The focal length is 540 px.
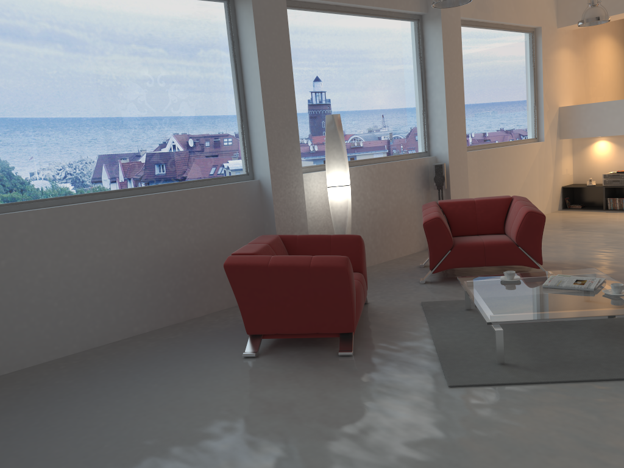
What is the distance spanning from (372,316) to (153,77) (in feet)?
9.36

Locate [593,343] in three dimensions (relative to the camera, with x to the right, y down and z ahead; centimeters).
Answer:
(188, 73, 360)

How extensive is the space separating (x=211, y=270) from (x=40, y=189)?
1635 mm

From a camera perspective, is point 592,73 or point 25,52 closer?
point 25,52

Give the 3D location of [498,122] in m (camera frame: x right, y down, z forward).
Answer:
(2.82, -1.70, 8.20)

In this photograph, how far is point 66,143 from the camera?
4388 millimetres

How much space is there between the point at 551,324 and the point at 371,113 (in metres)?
3.45

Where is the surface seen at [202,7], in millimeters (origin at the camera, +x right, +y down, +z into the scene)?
(-1023, -2117, 5054)

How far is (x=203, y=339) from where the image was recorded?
445cm

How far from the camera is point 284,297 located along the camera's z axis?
3927 mm

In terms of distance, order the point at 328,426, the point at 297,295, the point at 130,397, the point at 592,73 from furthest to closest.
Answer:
1. the point at 592,73
2. the point at 297,295
3. the point at 130,397
4. the point at 328,426

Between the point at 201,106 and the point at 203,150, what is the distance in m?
0.41

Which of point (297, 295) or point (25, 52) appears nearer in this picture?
point (297, 295)

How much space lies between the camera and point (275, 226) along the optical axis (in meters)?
5.35

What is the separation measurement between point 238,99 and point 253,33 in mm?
637

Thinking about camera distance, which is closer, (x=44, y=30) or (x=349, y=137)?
(x=44, y=30)

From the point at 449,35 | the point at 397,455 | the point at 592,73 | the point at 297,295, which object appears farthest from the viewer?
the point at 592,73

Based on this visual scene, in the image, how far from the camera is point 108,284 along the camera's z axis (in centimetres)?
455

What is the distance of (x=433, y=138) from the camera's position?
711cm

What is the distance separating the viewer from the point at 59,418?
129 inches

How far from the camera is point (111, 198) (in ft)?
15.1

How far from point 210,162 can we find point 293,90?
1092 mm

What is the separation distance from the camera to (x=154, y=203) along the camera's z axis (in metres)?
4.75
